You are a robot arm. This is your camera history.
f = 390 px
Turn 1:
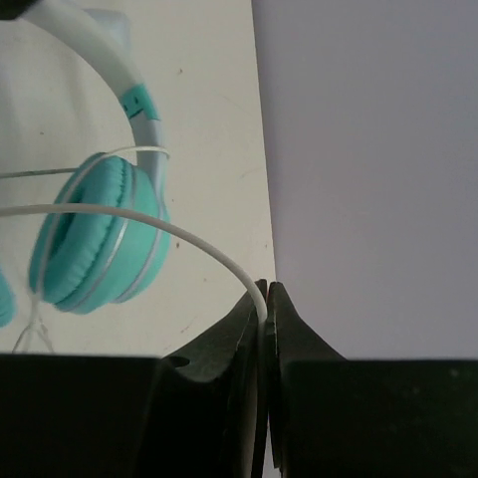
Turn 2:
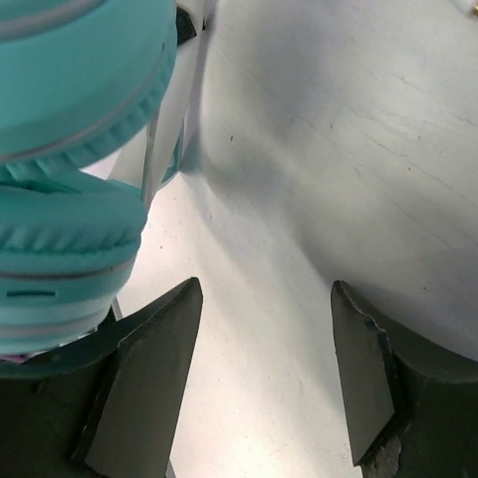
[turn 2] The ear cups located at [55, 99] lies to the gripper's left.
